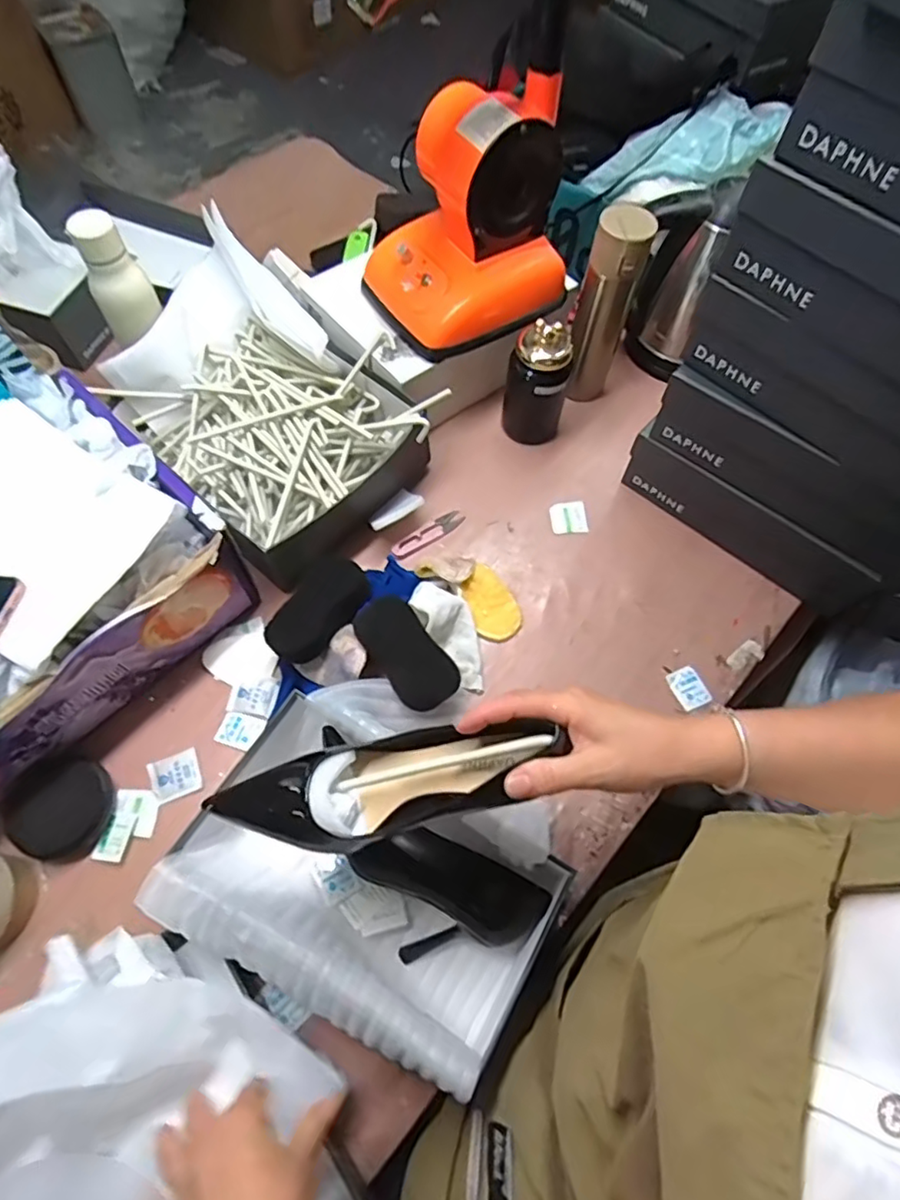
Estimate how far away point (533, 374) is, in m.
0.74
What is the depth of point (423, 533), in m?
0.76
